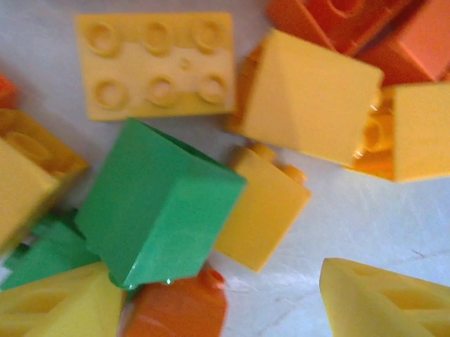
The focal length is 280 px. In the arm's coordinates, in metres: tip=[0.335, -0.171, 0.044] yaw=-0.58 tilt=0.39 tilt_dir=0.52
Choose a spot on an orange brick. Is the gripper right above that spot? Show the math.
Orange brick: at (179, 309)
Spot straight below the gripper: (218, 260)
Offset right in the image ≈ -0.015 m
Offset up in the image ≈ -0.013 m
Image right, in the arm's axes = (cos(yaw), sin(yaw)) = (cos(-0.58), sin(-0.58)) = (0.836, -0.548)
Image up, in the arm's axes = (-sin(yaw), cos(yaw)) = (0.548, 0.836)
Move = offset right · image right + offset up · image up = -0.015 · (0.836, -0.548) + (-0.013) · (0.548, 0.836) = (-0.020, -0.003) m
Goal = tip + move = (0.335, -0.171) + (-0.020, -0.003) = (0.315, -0.174) m
Length of the move = √((-0.020)² + (-0.003)²) = 0.02022 m
Lined up (within 0.02 m)? 0.02022 ≥ 0.02, so no
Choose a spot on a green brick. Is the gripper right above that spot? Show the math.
Green brick: at (158, 203)
Spot straight below the gripper: (218, 260)
Offset right in the image ≈ -0.020 m
Offset up in the image ≈ 0.029 m
Image right, in the arm's axes = (cos(yaw), sin(yaw)) = (cos(-0.58), sin(-0.58)) = (0.836, -0.548)
Image up, in the arm's axes = (-sin(yaw), cos(yaw)) = (0.548, 0.836)
Move = offset right · image right + offset up · image up = -0.020 · (0.836, -0.548) + 0.029 · (0.548, 0.836) = (-0.001, 0.035) m
Goal = tip + move = (0.335, -0.171) + (-0.001, 0.035) = (0.334, -0.136) m
Length of the move = √((-0.001)² + 0.035²) = 0.035 m
Lined up (within 0.02 m)? 0.035 ≥ 0.02, so no
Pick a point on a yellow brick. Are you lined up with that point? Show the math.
Yellow brick: at (264, 207)
Spot straight below the gripper: (218, 260)
Offset right in the image ≈ 0.017 m
Offset up in the image ≈ 0.020 m
Image right, in the arm's axes = (cos(yaw), sin(yaw)) = (cos(-0.58), sin(-0.58)) = (0.836, -0.548)
Image up, in the arm's axes = (-sin(yaw), cos(yaw)) = (0.548, 0.836)
Move = offset right · image right + offset up · image up = 0.017 · (0.836, -0.548) + 0.020 · (0.548, 0.836) = (0.025, 0.007) m
Goal = tip + move = (0.335, -0.171) + (0.025, 0.007) = (0.360, -0.164) m
Length of the move = √(0.025² + 0.007²) = 0.026 m
Lined up (within 0.02 m)? 0.026 ≥ 0.02, so no
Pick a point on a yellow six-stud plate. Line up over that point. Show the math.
Yellow six-stud plate: at (158, 67)
Spot straight below the gripper: (218, 260)
Offset right in the image ≈ -0.019 m
Offset up in the image ≈ 0.068 m
Image right, in the arm's axes = (cos(yaw), sin(yaw)) = (cos(-0.58), sin(-0.58)) = (0.836, -0.548)
Image up, in the arm's axes = (-sin(yaw), cos(yaw)) = (0.548, 0.836)
Move = offset right · image right + offset up · image up = -0.019 · (0.836, -0.548) + 0.068 · (0.548, 0.836) = (0.021, 0.067) m
Goal = tip + move = (0.335, -0.171) + (0.021, 0.067) = (0.356, -0.104) m
Length of the move = √(0.021² + 0.067²) = 0.070 m
Lined up already (within 0.02 m)? 0.070 ≥ 0.02, so no
